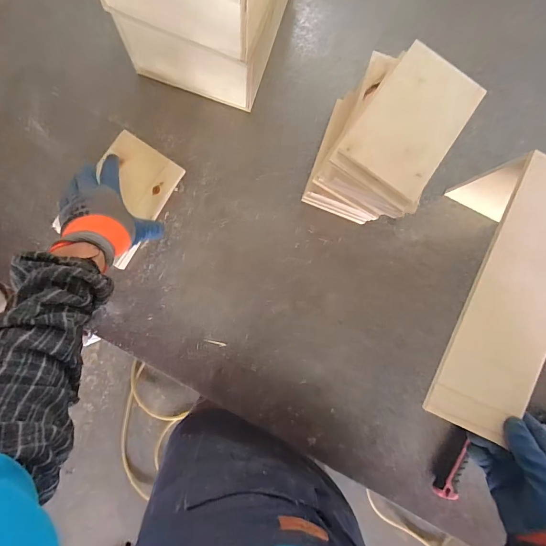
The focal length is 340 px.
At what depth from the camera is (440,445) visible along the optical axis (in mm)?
566

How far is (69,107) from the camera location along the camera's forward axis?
560mm

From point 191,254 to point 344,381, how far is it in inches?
13.07

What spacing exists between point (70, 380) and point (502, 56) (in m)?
0.876

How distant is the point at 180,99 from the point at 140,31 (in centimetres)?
12.1

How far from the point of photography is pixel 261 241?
0.571m

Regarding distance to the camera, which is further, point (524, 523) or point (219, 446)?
point (219, 446)

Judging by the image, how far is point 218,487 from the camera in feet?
1.535

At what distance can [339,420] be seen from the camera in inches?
22.19

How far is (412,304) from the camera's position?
1.915 feet

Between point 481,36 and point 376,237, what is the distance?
439mm

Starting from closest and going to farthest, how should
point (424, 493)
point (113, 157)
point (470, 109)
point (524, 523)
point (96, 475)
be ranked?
1. point (524, 523)
2. point (470, 109)
3. point (113, 157)
4. point (424, 493)
5. point (96, 475)

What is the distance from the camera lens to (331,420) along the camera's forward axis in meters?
0.564

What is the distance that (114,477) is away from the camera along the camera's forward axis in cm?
121.3

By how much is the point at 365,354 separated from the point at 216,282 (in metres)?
0.278

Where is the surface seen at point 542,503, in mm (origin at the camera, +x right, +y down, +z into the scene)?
(282, 241, 352)

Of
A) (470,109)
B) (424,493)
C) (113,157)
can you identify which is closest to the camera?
(470,109)

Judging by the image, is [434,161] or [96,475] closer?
[434,161]

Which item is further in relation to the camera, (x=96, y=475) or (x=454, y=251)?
(x=96, y=475)

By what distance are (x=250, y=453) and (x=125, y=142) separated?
0.557 metres

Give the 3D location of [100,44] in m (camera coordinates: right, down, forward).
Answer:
(-0.297, -0.395, 0.580)

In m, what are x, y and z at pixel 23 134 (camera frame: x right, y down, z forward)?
(-0.407, -0.226, 0.548)

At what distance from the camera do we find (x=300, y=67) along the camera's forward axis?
60.9cm
